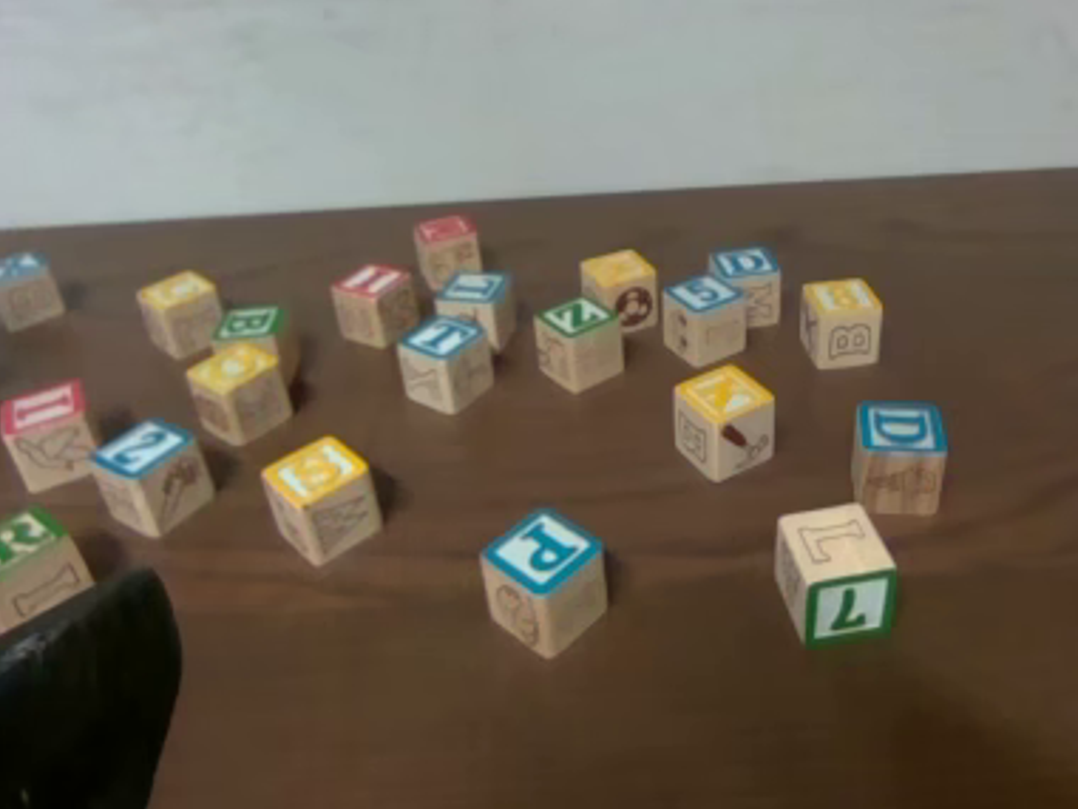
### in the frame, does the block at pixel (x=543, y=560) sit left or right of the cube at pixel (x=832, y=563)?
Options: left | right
left

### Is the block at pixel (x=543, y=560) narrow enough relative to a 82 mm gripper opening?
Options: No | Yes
Yes

